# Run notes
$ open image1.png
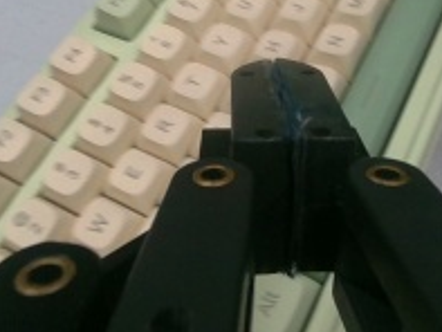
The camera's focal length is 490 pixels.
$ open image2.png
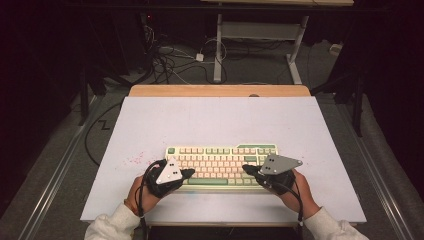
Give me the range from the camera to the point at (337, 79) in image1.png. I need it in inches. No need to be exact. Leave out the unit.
6
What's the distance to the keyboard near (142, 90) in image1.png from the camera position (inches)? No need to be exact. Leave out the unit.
7
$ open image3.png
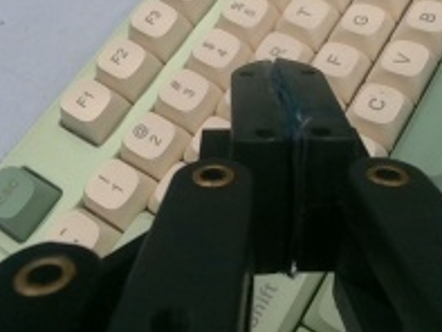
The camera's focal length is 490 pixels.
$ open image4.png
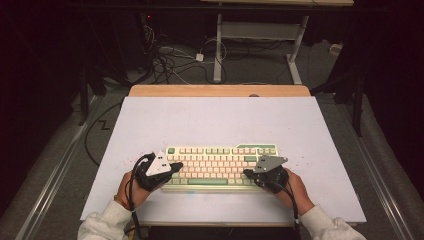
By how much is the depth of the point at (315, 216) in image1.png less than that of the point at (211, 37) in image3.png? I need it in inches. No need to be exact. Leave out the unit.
3
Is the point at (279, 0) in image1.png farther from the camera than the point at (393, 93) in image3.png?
yes
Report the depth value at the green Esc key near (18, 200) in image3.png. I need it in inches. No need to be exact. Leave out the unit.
6
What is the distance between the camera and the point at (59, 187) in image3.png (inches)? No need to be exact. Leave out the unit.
6
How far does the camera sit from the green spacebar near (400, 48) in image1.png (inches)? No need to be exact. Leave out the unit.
6
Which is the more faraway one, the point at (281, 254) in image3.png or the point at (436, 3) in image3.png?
point at (436, 3) in image3.png
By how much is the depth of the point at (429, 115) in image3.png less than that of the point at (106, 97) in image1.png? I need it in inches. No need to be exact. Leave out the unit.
1
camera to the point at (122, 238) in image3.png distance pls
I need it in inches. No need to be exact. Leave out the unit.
6
